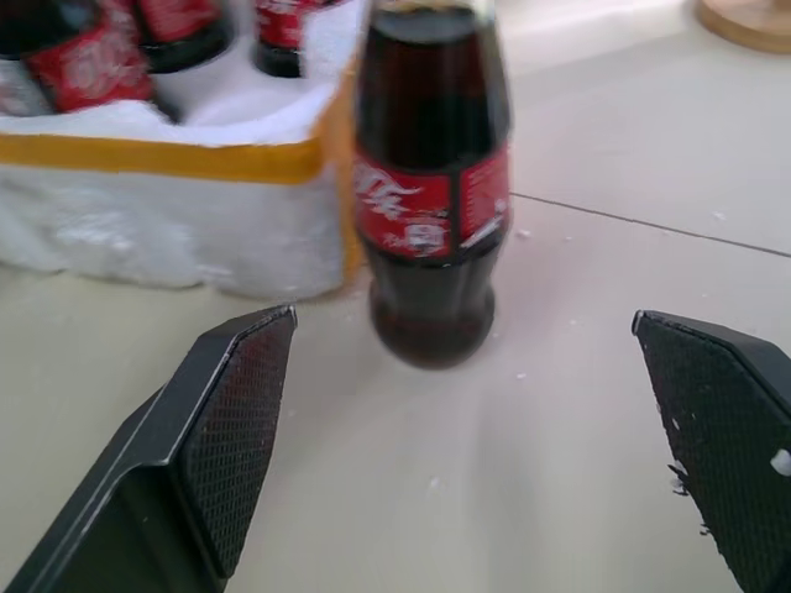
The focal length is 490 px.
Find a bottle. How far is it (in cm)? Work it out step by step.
Pixel: (433, 274)
Endpoints: (355, 184), (508, 184)
Size in pixels = 508 - 355 = 153 px
Real size ≈ 5.0 cm
Depth = focal length * real size / size in pixels = 490 * 5.0 / 153 = 16.0 cm
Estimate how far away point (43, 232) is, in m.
0.226
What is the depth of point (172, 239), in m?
0.216
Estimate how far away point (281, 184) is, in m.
0.178
